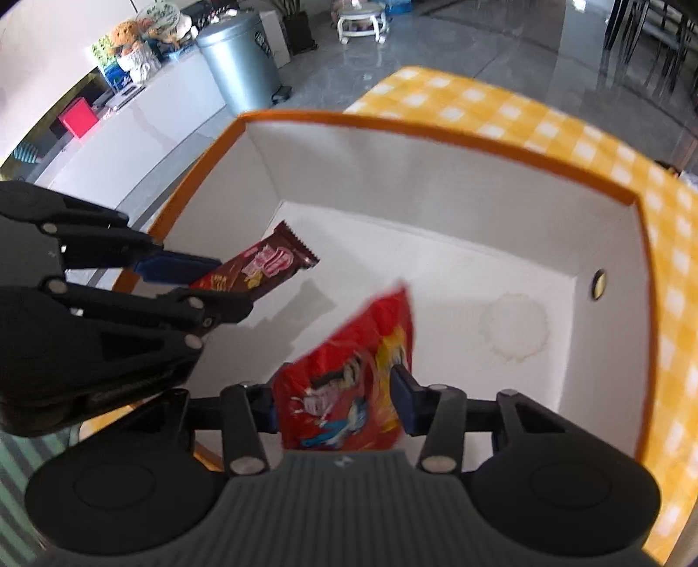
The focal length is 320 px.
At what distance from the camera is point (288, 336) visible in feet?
0.818

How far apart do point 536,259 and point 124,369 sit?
0.883ft

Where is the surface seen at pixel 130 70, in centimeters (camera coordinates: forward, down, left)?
(83.1, -87.1, 83.6)

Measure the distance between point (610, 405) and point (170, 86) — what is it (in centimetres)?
142.6

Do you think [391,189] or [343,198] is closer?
[391,189]

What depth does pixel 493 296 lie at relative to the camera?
0.234 m

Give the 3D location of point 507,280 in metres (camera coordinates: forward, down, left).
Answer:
(0.237, -0.011, -0.128)

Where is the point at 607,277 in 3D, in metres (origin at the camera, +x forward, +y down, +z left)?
(0.166, -0.011, -0.175)

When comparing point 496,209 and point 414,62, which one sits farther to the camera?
point 414,62

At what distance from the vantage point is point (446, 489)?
0.157 feet

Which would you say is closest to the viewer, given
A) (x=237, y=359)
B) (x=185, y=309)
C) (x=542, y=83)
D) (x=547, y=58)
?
(x=185, y=309)

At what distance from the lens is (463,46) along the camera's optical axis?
1186mm

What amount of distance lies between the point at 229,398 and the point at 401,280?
189mm

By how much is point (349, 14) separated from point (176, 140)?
3.397 ft

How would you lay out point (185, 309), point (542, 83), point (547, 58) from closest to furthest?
1. point (185, 309)
2. point (542, 83)
3. point (547, 58)

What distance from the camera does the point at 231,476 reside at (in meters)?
0.052

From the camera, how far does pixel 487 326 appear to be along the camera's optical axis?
0.226m

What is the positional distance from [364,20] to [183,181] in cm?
166.8

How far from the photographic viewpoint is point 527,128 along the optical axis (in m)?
0.311

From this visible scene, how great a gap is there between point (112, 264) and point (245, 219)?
0.492 feet

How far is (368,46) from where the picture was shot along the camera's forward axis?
1.258 meters

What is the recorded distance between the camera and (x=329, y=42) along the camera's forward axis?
134.0 cm

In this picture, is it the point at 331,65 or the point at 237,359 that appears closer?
the point at 237,359
